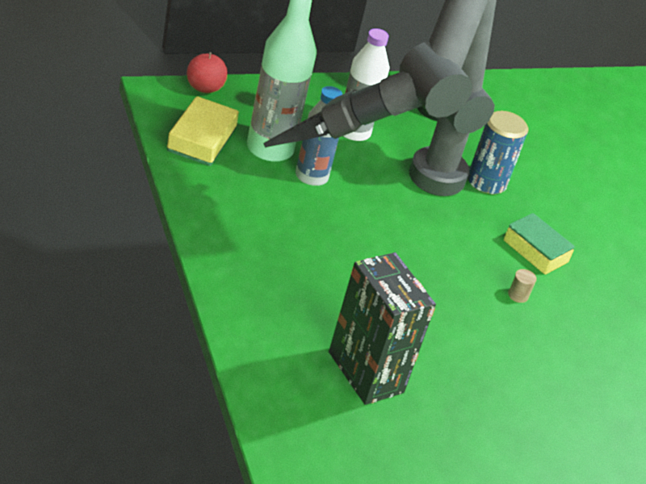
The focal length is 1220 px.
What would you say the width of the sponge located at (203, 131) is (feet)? approx. 0.3 feet
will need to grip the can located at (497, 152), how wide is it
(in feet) approx. 0.2 feet
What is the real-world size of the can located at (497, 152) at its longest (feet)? approx. 0.4 feet
